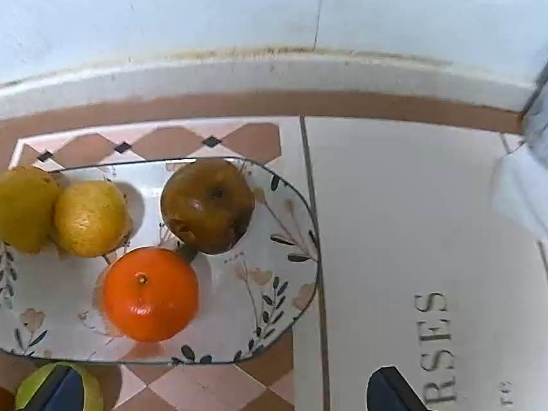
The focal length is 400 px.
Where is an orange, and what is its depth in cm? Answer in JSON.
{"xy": [151, 293], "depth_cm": 23.2}
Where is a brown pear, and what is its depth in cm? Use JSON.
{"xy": [208, 206], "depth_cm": 23.8}
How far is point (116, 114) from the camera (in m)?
0.360
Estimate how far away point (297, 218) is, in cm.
27.8
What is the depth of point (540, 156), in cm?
30.5
